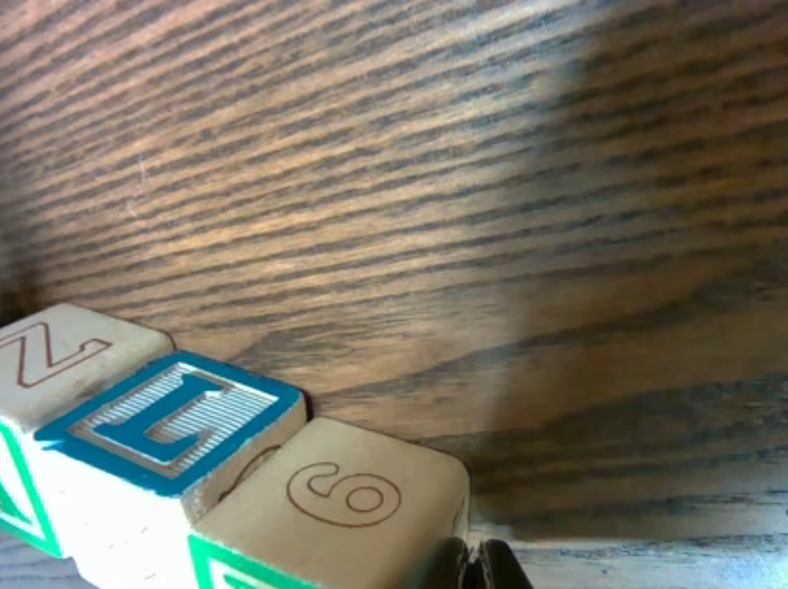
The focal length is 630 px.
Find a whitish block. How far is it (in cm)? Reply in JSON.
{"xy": [157, 443], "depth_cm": 9.2}
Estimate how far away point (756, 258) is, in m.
0.069
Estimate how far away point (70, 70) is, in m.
0.096
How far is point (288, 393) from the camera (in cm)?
10.5
